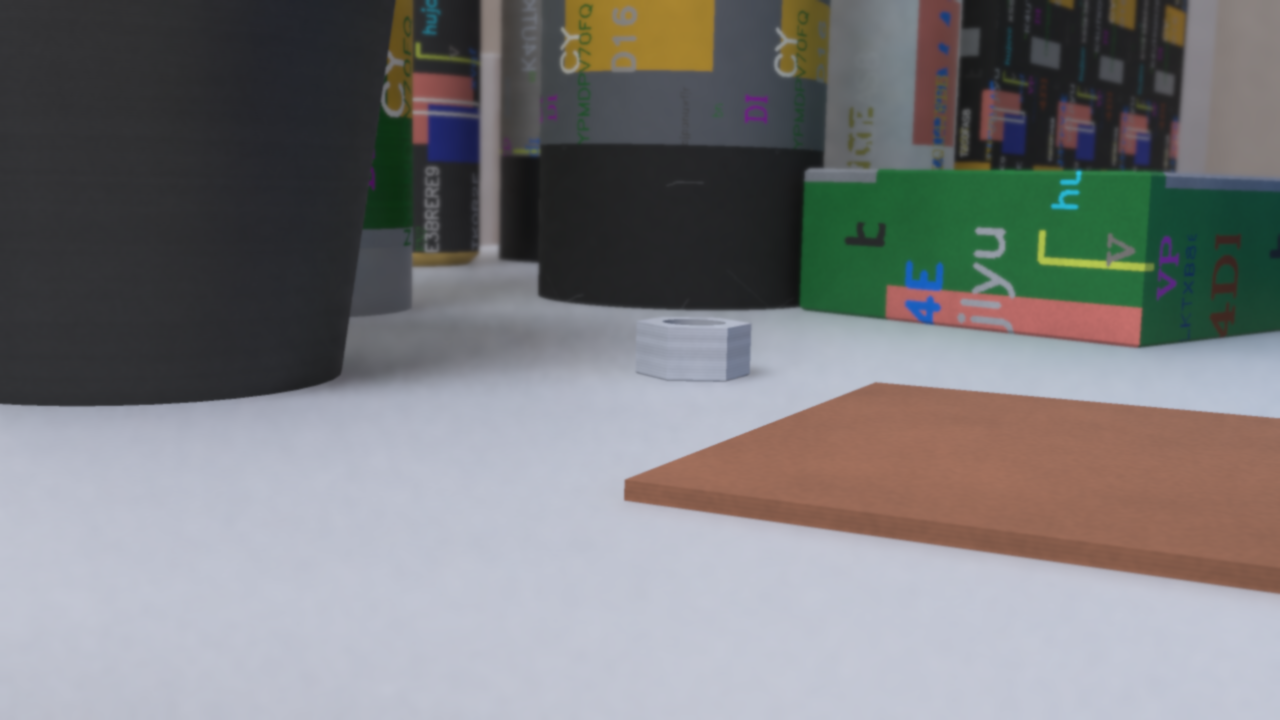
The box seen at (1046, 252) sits 285 millimeters from the camera.
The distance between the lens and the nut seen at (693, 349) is 210 millimeters.
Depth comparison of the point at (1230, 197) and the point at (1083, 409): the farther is the point at (1230, 197).
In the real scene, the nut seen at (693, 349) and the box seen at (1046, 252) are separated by 109 millimeters, point to point.
